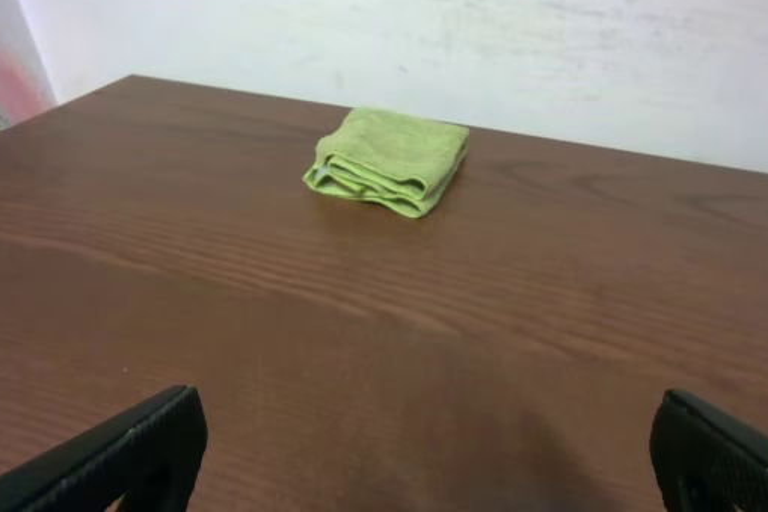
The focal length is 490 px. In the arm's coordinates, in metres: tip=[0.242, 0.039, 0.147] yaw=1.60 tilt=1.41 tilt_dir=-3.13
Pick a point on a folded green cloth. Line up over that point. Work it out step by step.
Folded green cloth: at (388, 159)
Spot straight below the gripper: below the image
Offset right in the image ≈ -0.024 m
Offset up in the image ≈ 0.359 m
Image right, in the arm's axes = (cos(yaw), sin(yaw)) = (cos(1.60), sin(1.60)) = (-0.029, 1.000)
Image up, in the arm's axes = (-sin(yaw), cos(yaw)) = (-1.000, -0.029)
Move = offset right × image right + offset up × image up = -0.024 × (-0.029, 1.000) + 0.359 × (-1.000, -0.029) = (-0.358, -0.034) m
Goal = tip + move = (0.242, 0.039) + (-0.358, -0.034) = (-0.116, 0.005) m
Distance to move = √((-0.358)² + (-0.034)²) = 0.360 m
Lined up before the move (within 0.02 m)? 0.360 ≥ 0.02, so no
